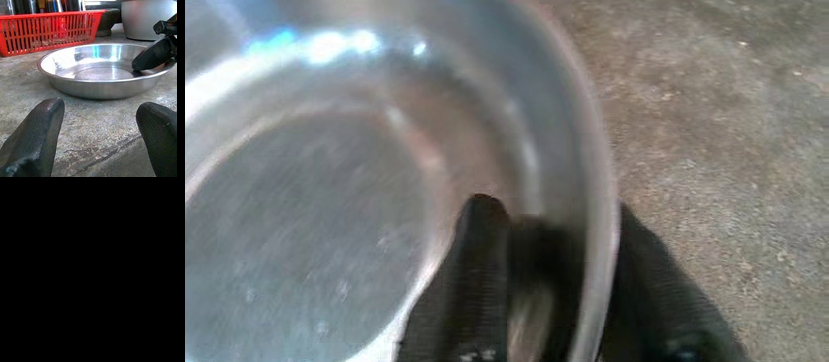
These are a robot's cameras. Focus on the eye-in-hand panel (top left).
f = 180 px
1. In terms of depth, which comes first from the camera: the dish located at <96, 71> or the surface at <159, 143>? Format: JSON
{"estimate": "surface at <159, 143>"}
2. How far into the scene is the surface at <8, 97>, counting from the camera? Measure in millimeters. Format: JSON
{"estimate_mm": 206}
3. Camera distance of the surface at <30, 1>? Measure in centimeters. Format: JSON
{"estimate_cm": 41.1}
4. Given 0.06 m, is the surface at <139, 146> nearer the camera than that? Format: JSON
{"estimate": false}
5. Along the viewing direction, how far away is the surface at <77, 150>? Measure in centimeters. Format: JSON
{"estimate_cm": 12.5}
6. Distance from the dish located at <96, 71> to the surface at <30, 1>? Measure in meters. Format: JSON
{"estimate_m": 0.263}
